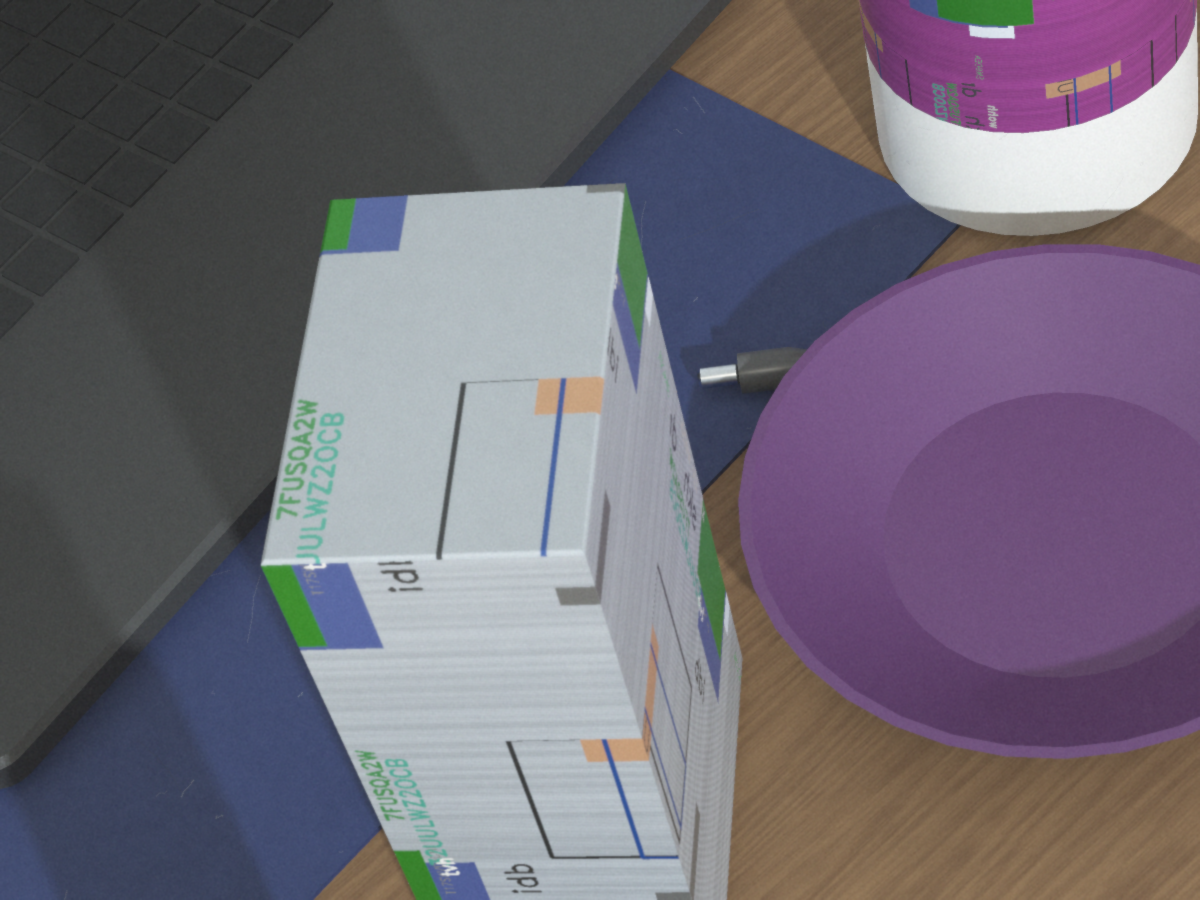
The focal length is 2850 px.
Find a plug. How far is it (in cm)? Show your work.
Pixel: (752, 370)
Endpoints: (698, 379), (791, 367)
Size in the image = sqrt((791 - 698)^2 + (379 - 367)^2) = 94 px
True size ≈ 2.5 cm
Distance = focal length * true size / size in the image = 2850 * 2.5 / 94 = 75.8 cm
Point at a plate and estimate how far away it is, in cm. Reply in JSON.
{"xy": [995, 502], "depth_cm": 71.1}
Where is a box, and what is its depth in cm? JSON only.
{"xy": [509, 551], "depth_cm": 51.2}
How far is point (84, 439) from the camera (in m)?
0.764
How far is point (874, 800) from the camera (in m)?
0.670
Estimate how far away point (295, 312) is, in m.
0.778
